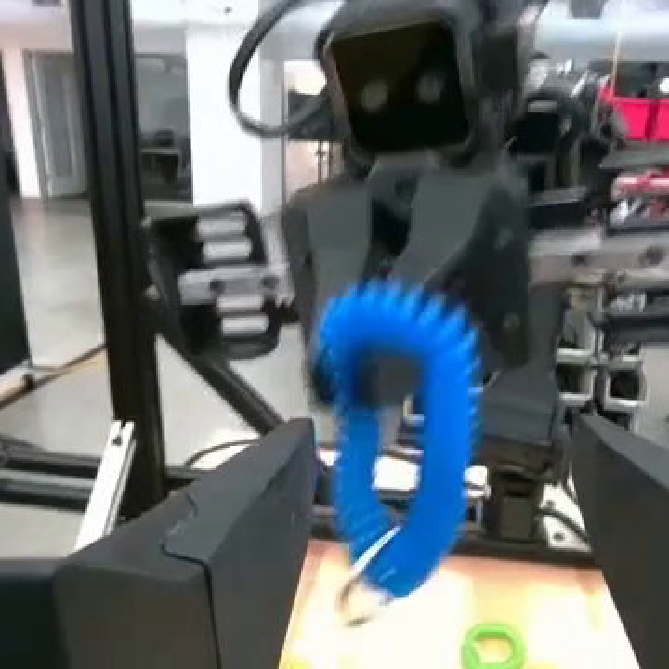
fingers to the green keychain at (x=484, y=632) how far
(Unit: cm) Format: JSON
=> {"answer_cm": 43.0}
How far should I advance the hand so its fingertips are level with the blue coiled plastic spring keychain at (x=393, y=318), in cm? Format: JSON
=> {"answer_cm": 1.7}
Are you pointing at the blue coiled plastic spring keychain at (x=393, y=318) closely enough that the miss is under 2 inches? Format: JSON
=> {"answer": true}
